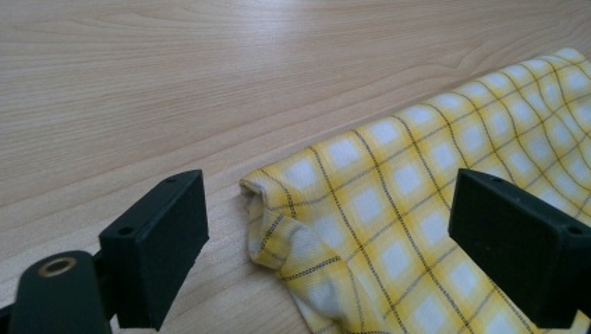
Prompt: Checking: how far is the checked cloth at (418, 209) from the point at (534, 262)? No need to be exact.
Response: about 9 cm

Prompt: Tell me how far into the scene the point at (261, 230) sits, measured from the camera. No need to be exact.
Response: about 13 cm

Prompt: Going by depth from the camera, is the point at (534, 262) the nearer one relative to the checked cloth at (418, 209)? Write 1 for yes and 0 for no.
Response: 1

Prompt: If I'm looking through this camera, how far away is the point at (49, 242)? No need to be exact.
Response: about 12 cm

Prompt: Estimate the camera's range to the point at (318, 169). No need to be exact.
Response: about 15 cm

